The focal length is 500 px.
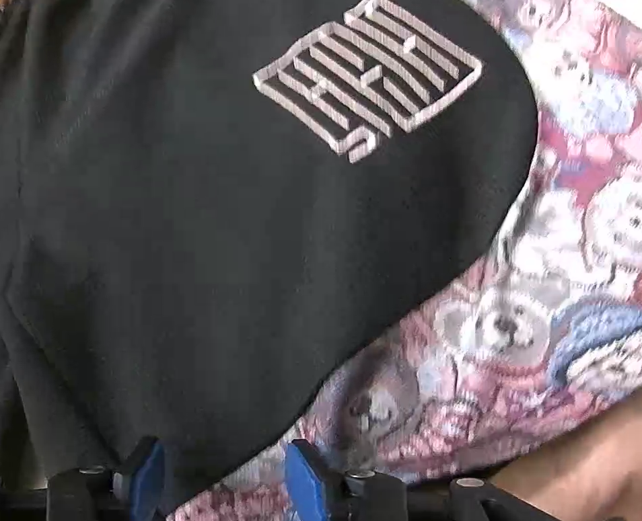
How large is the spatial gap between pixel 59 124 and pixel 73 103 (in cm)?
1.7

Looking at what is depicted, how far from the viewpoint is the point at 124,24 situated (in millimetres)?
298

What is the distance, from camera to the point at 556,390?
0.15m

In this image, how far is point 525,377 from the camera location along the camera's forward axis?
0.16 m

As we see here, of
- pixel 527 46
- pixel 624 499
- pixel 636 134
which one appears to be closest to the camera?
pixel 624 499

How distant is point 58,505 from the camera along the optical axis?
0.07 metres

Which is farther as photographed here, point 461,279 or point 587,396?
point 461,279

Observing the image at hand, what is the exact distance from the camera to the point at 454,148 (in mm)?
202

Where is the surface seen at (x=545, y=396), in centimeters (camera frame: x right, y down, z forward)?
(7.7, 4.2, 15.1)

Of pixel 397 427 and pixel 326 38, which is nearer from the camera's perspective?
pixel 397 427

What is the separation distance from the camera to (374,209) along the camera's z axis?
0.20 metres

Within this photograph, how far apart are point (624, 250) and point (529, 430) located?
3.11 inches

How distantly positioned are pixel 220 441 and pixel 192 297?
6.0 cm

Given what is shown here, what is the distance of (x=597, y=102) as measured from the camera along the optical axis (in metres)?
0.19

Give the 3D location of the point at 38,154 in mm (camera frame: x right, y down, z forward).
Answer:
(-165, -69, 261)

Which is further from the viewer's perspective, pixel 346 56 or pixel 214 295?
pixel 346 56

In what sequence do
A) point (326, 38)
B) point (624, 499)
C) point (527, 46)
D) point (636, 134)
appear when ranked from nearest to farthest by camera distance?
point (624, 499) < point (636, 134) < point (527, 46) < point (326, 38)

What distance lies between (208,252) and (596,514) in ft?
0.60

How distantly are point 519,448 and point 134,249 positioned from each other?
17.8 cm

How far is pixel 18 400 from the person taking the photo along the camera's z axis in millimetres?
186

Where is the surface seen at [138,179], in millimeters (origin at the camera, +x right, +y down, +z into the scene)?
(-89, -42, 235)

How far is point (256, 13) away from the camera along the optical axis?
26.9 centimetres

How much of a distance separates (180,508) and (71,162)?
0.20 metres
